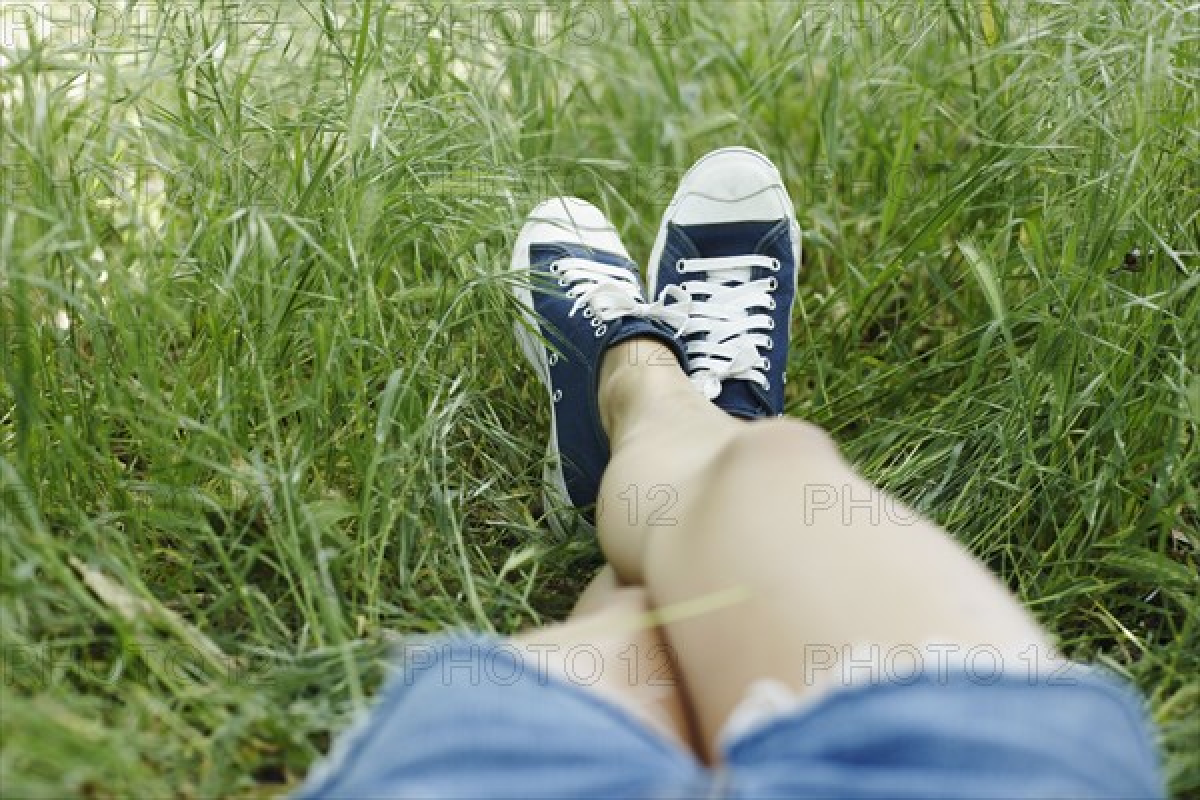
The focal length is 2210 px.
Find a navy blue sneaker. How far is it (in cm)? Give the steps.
Position in the image: (577, 331)
Edge pixels: (573, 199), (589, 519)
Apparent size = √((589 - 573)² + (519 - 199)²) = 320 px
True size ≈ 23.0 cm
Depth = focal length · true size / apparent size = 2210 · 23.0 / 320 = 158.8 cm
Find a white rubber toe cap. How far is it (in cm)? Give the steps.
Position in the image: (731, 191)
Edge pixels: (675, 197), (783, 185)
Apparent size = √((783 - 675)² + (197 - 185)²) = 109 px
True size ≈ 8.4 cm
Depth = focal length · true size / apparent size = 2210 · 8.4 / 109 = 170.3 cm
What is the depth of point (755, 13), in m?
1.863
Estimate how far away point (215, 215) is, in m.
1.433
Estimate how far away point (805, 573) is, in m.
1.161
